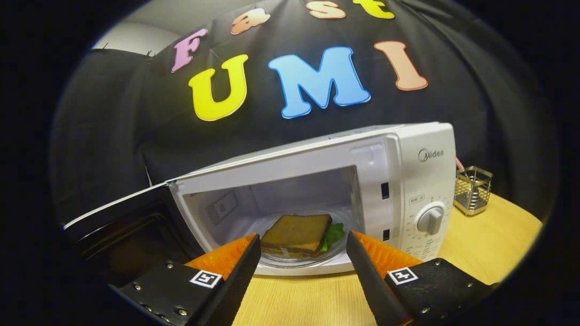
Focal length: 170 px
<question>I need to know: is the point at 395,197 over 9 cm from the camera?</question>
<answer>yes</answer>
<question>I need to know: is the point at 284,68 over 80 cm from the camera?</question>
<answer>no</answer>
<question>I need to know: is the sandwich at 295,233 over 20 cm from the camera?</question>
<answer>yes</answer>
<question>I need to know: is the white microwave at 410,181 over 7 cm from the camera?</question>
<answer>yes</answer>
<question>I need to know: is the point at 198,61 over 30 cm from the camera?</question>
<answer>yes</answer>
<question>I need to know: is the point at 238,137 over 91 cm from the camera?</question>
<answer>no</answer>
